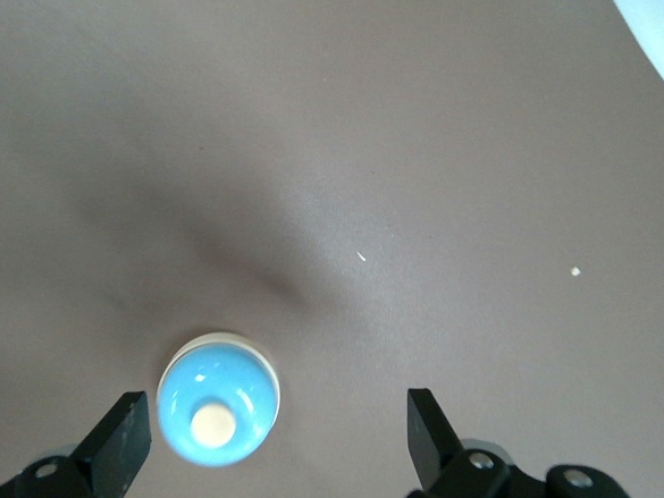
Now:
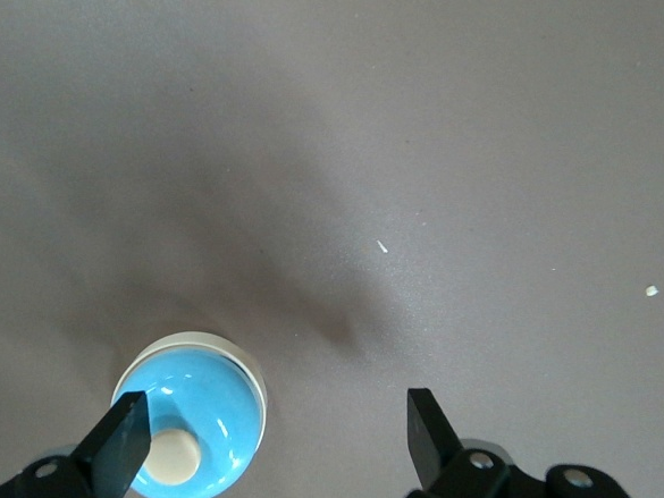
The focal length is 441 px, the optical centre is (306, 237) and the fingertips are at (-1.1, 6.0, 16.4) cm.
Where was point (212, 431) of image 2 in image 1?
[241, 405]
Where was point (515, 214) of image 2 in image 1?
[463, 221]
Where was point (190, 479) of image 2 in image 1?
[228, 441]
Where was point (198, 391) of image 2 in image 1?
[227, 376]
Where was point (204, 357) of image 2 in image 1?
[227, 350]
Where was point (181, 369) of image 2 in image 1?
[210, 360]
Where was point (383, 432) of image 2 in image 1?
[376, 403]
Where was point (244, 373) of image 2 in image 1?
[259, 361]
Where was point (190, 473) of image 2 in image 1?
[228, 437]
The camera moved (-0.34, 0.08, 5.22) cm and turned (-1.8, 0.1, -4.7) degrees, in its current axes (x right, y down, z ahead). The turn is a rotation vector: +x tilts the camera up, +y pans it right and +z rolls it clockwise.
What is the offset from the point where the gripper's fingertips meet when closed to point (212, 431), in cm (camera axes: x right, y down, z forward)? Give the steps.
Match in image 1: (241, 405)
Lens distortion: small
With the camera's turn undone = (241, 405) rotated by (1.8, -0.1, 4.7) degrees = (228, 384)
Shift in y = 384 - 431 = -47 px
Pixels from centre = 384 - 237 = 147 px
Depth = (focal length × move down - pixels from centre × move ahead) / shift = (441 × 0.08 - 147 × 5.22) / (-47) = (35.28 - 767.34) / (-47) = -732.06 / (-47) = 15.6 cm
Right of the camera = (x - centre x) × depth / focal length = (212 - 306) × 15.6 / 441 = -3.3 cm
Down from the camera = (y - centre y) × depth / focal length = (431 - 237) × 15.6 / 441 = 6.9 cm
Offset = (right, down, depth) - fingertips = (-3.3, 6.9, 15.6) - (-1.1, 6.0, 16.4) = (-2.2, 0.9, -0.8) cm
Between the fingers? maybe
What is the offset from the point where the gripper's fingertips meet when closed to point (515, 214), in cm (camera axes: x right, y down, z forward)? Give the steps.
Match in image 1: (463, 221)
Lens distortion: small
With the camera's turn undone = (463, 221) rotated by (1.8, -0.1, 4.7) degrees = (464, 220)
Shift in x = 464 - 515 = -51 px
Pixels from centre = 464 - 306 = 158 px
Depth = (focal length × move right - pixels from centre × move ahead) / shift = (441 × (-0.34) - 158 × 5.22) / (-51) = (-149.94 - 824.76) / (-51) = -974.7 / (-51) = 19.1 cm
Right of the camera = (x - centre x) × depth / focal length = (515 - 306) × 19.1 / 441 = 9.1 cm
Down from the camera = (y - centre y) × depth / focal length = (214 - 237) × 19.1 / 441 = -1.0 cm
Offset = (right, down, depth) - fingertips = (9.1, -1.0, 19.1) - (-1.1, 6.0, 16.4) = (10.2, -7.0, 2.7) cm
Between the fingers? no
